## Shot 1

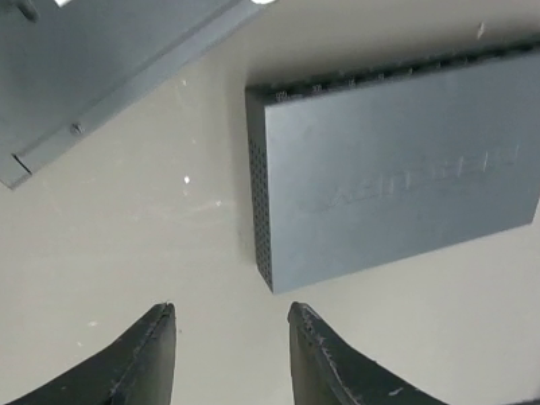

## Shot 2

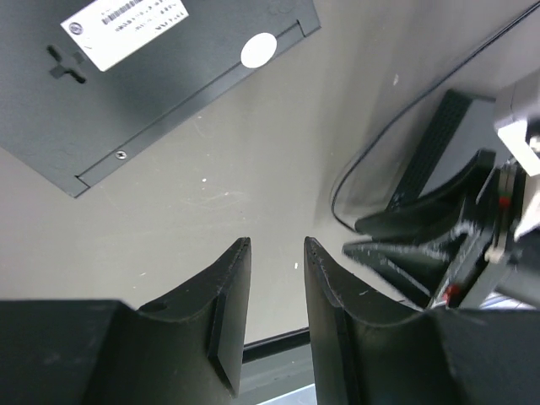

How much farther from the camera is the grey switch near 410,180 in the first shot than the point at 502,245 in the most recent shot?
8.4 cm

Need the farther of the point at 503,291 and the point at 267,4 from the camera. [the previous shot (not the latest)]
the point at 503,291

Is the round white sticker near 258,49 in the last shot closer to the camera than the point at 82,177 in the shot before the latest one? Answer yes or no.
yes

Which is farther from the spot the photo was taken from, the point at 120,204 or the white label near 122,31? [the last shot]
the point at 120,204

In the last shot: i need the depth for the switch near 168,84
roughly 15.8 cm

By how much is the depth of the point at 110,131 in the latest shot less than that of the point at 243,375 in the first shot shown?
16.6 cm

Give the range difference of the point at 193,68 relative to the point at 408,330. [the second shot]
roughly 12.2 cm

